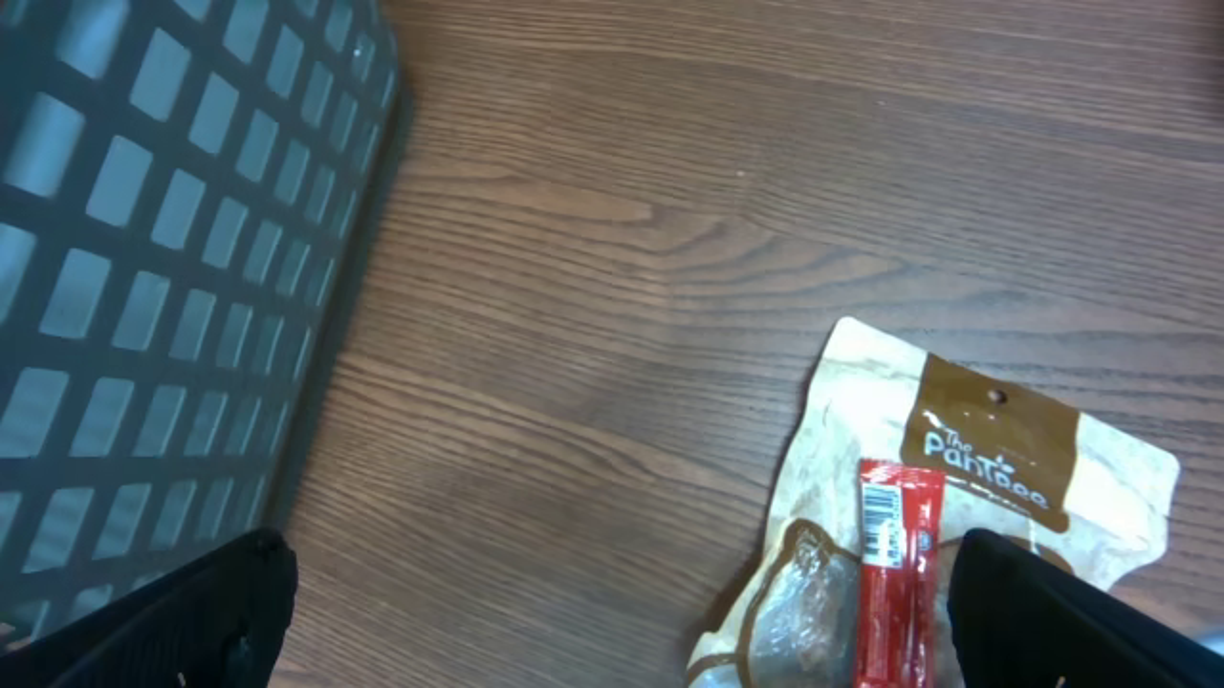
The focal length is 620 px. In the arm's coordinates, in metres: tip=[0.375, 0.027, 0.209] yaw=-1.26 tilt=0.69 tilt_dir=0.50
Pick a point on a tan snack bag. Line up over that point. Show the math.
Tan snack bag: at (1060, 484)
Where the gripper would land: (679, 510)
Error right in the image ≈ 0.163 m
Error up in the image ≈ 0.014 m
Image right, in the arm's axes = (cos(yaw), sin(yaw)) = (cos(-1.26), sin(-1.26)) = (0.306, -0.952)
Image up, in the arm's axes = (-sin(yaw), cos(yaw)) = (0.952, 0.306)
Move = error right × image right + error up × image up = 0.163 × (0.306, -0.952) + 0.014 × (0.952, 0.306) = (0.063, -0.151) m
Goal = tip + move = (0.375, 0.027) + (0.063, -0.151) = (0.438, -0.124) m
Length of the move = √(0.063² + (-0.151)²) = 0.164 m
Lined up to begin with (within 0.02 m)? 0.164 ≥ 0.02, so no
